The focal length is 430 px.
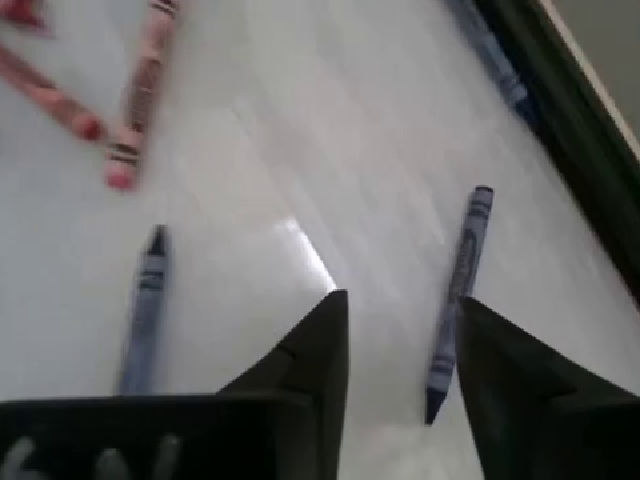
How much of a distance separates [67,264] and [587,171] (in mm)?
217

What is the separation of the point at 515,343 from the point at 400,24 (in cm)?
18.2

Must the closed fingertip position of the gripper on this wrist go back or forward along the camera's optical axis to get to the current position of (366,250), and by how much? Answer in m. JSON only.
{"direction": "forward", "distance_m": 0.067}

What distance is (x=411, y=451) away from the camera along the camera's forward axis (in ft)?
0.505

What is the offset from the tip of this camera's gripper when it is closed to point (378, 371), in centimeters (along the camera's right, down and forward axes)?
(0.2, 3.1, 5.4)

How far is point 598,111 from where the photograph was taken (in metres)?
0.178

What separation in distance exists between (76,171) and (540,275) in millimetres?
194

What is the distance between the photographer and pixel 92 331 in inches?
6.45

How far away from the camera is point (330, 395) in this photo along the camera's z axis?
0.227 ft

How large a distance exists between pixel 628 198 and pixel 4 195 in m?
0.253

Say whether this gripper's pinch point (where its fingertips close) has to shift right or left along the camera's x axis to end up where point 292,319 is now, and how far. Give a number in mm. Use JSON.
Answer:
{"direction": "left", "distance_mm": 31}

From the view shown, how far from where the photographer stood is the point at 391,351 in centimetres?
16.4

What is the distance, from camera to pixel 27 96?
7.39 inches

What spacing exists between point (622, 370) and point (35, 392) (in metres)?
0.220

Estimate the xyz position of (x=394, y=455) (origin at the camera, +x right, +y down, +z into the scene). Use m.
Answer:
(0.027, 0.078, 0.154)

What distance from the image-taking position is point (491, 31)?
0.196 m

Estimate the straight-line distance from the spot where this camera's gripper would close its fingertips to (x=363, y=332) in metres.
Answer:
0.060

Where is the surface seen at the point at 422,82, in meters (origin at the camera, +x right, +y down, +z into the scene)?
(0.048, -0.074, 0.198)

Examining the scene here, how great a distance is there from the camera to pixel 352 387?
16.0cm

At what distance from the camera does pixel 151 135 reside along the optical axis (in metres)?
0.186

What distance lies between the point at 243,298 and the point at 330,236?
0.136ft

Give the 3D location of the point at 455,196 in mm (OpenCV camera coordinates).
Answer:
(59, -19, 182)
